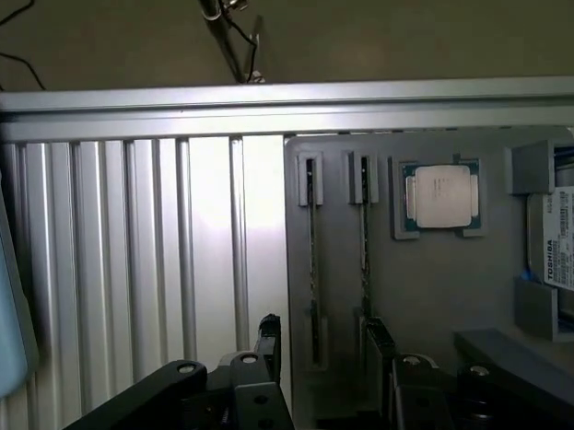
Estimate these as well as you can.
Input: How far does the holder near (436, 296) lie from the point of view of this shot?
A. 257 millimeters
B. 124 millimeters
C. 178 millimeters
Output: A
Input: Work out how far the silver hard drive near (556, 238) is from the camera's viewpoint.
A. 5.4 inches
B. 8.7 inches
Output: B
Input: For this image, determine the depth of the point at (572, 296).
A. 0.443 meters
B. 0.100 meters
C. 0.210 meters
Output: C
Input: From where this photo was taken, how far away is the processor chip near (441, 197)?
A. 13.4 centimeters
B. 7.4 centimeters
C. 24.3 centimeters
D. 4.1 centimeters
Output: C
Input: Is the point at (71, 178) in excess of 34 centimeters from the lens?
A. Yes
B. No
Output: B
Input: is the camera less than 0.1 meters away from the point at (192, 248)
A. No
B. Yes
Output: A
